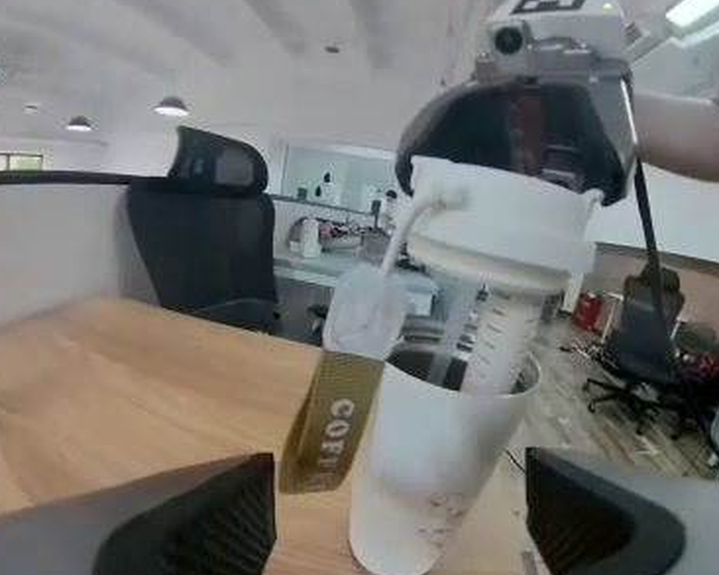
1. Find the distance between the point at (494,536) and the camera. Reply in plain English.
17.9 cm from the camera.
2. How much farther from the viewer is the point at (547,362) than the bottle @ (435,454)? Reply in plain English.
by 236.0 cm
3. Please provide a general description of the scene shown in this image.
The image shows an office-like room in which a white tumbler stands near the edge of a wooden table, with its white lid and attached strap raised above the open cup. A second gripper device is visible above the lid, and black gripper fingers appear at the lower edge of the view. Office chairs, a counter holding various items, and pendant lamps can be seen in the background.
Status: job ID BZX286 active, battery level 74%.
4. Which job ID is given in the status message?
The job ID given is BZX286.
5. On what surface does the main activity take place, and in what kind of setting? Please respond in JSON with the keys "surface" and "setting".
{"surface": "wooden table", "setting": "office"}
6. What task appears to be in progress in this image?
Removing or replacing a tumbler's lid
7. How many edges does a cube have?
Twelve edges
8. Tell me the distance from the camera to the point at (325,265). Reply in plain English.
That's 124.7 cm.
